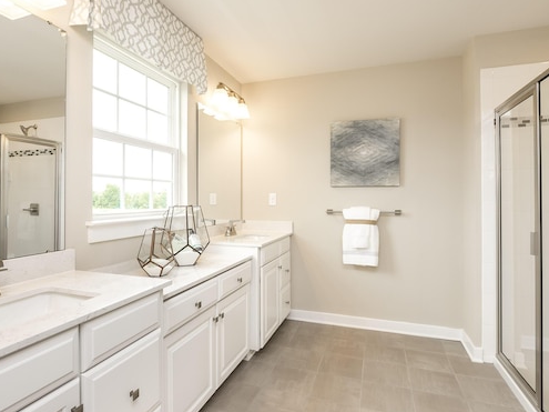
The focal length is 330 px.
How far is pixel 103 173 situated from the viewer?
181 centimetres

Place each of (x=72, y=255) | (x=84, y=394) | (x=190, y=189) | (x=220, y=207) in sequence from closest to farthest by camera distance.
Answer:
(x=84, y=394), (x=72, y=255), (x=190, y=189), (x=220, y=207)

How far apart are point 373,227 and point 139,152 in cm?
205

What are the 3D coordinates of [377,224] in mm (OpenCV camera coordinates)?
(939, 169, 3101)

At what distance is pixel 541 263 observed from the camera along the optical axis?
79.0 inches

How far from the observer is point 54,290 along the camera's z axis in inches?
48.4

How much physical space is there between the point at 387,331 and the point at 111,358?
2.63 metres

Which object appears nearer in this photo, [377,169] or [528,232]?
[528,232]

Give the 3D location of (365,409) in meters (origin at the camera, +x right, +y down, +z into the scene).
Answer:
(0.51, 1.16, 1.95)

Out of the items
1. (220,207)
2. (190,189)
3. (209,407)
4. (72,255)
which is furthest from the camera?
(220,207)

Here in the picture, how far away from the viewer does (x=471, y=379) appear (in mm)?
2329

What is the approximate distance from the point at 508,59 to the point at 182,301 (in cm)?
280

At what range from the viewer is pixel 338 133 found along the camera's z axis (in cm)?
314

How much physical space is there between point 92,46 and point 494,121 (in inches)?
106

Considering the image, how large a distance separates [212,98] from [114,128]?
44.1 inches

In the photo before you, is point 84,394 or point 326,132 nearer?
point 84,394

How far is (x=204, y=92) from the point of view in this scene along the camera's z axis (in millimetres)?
2569

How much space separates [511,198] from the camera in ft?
7.80

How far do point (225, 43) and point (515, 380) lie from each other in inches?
121

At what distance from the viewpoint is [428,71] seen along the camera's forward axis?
2.95 metres

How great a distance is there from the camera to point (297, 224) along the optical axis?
3315 mm

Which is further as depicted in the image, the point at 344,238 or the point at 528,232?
the point at 344,238

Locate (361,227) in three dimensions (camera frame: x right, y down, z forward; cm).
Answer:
(76, 18, 300)
